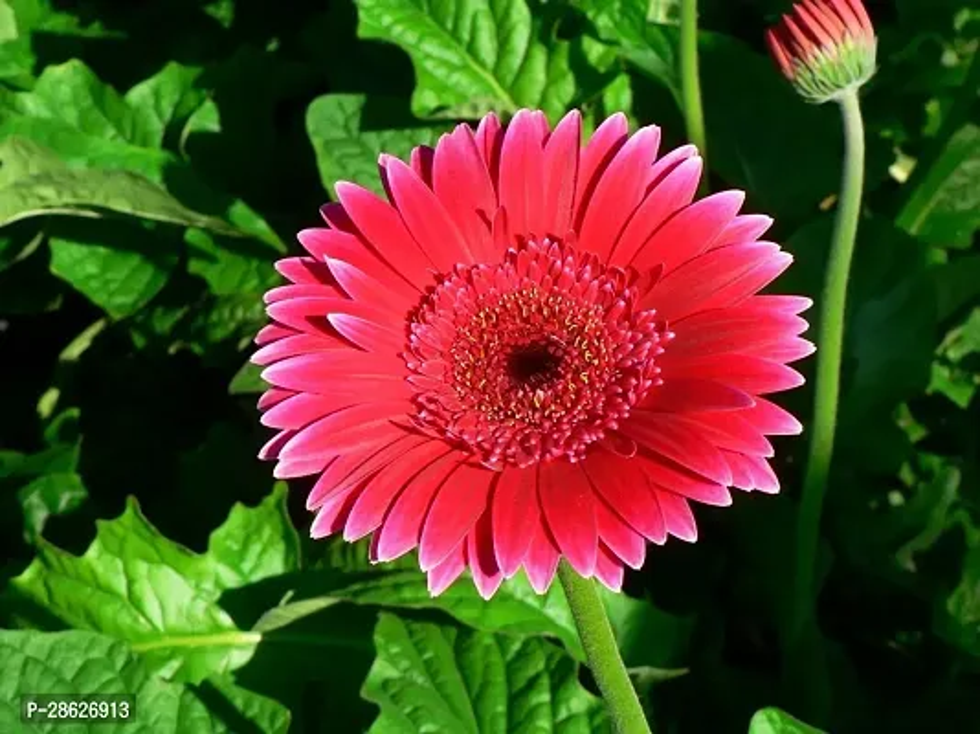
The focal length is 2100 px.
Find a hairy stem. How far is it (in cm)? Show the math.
Position in the image: (828, 366)
Edge pixels: (795, 641), (856, 90)
Apparent size = √((856 - 795)² + (641 - 90)²) = 554 px
Actual size ≈ 10.4 cm
Depth = focal length · actual size / apparent size = 2100 · 10.4 / 554 = 39.4 cm
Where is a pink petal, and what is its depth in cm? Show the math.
Position in the image: (716, 279)
Edge pixels: (643, 307), (788, 254)
Apparent size = √((788 - 643)² + (307 - 254)²) = 154 px
Actual size ≈ 2.6 cm
Depth = focal length · actual size / apparent size = 2100 · 2.6 / 154 = 35.5 cm
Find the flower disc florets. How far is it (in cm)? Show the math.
Position in the image: (533, 355)
Edge pixels: (415, 386), (661, 323)
Apparent size = √((661 - 415)² + (386 - 323)²) = 254 px
Actual size ≈ 4.7 cm
Depth = focal length · actual size / apparent size = 2100 · 4.7 / 254 = 38.9 cm
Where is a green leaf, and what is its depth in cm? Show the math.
Position in the image: (164, 588)
Edge pixels: (21, 595), (296, 566)
Apparent size = √((296 - 21)² + (595 - 566)²) = 277 px
Actual size ≈ 5.9 cm
Depth = focal length · actual size / apparent size = 2100 · 5.9 / 277 = 44.7 cm
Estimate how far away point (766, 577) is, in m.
0.47
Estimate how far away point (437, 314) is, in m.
0.39
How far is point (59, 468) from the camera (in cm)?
49.3
